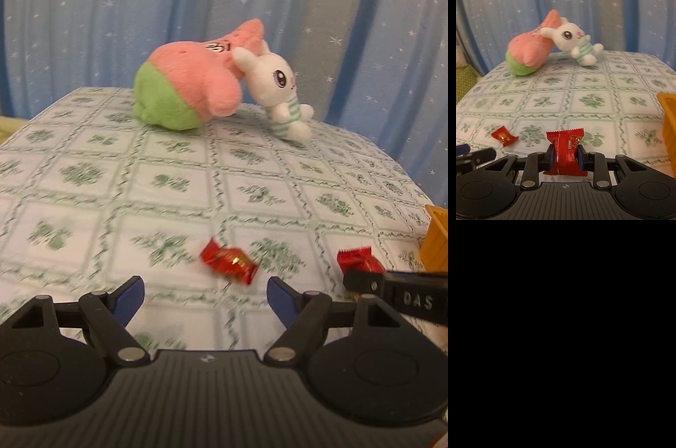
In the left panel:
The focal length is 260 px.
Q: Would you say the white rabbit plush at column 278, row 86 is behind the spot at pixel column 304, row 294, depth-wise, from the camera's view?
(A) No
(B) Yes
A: (B) Yes
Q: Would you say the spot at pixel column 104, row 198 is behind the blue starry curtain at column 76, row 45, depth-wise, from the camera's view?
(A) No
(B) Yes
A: (A) No
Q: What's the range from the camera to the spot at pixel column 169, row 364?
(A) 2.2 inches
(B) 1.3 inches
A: (A) 2.2 inches
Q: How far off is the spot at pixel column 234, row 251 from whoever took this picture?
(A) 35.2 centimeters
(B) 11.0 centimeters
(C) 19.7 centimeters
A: (C) 19.7 centimeters
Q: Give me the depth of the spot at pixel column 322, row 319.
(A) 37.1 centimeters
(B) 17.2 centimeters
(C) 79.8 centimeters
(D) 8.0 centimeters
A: (D) 8.0 centimeters
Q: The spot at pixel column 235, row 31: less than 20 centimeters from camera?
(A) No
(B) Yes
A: (A) No
